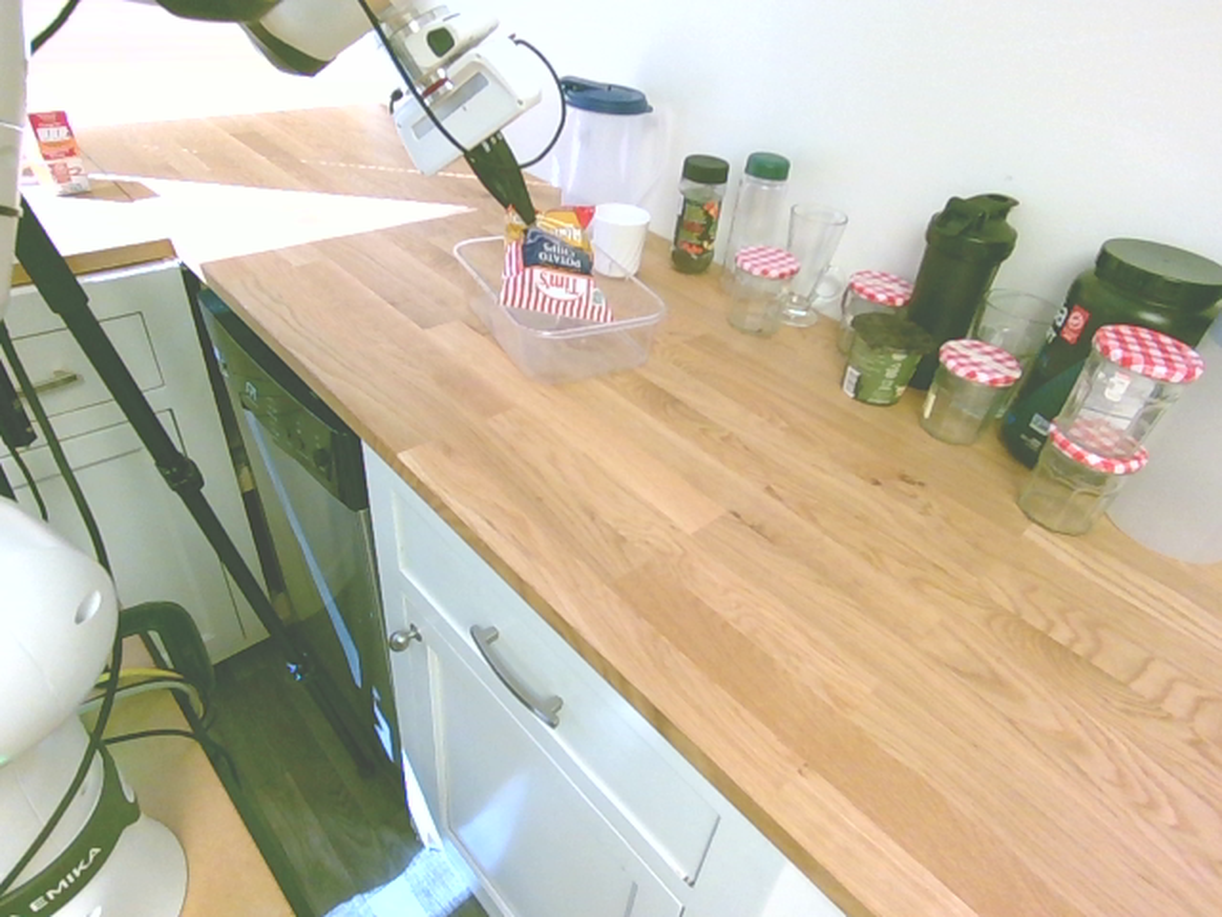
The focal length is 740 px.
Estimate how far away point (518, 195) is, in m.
0.819
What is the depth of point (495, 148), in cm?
79.0
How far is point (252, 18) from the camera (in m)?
0.604
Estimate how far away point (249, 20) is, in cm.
60.5
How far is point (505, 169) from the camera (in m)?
0.802
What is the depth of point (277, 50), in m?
0.651
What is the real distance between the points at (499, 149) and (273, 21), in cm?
23.9
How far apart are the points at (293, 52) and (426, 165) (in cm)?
20.6
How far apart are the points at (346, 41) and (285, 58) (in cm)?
5.8
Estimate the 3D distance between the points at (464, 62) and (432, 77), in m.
0.049
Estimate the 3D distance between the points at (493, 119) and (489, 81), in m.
0.037
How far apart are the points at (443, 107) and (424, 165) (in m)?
0.082
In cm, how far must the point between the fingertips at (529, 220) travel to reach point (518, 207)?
2.3
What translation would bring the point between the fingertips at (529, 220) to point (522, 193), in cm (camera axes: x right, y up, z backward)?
-0.6, 2.3, 2.1
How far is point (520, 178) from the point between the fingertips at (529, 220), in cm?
4.6
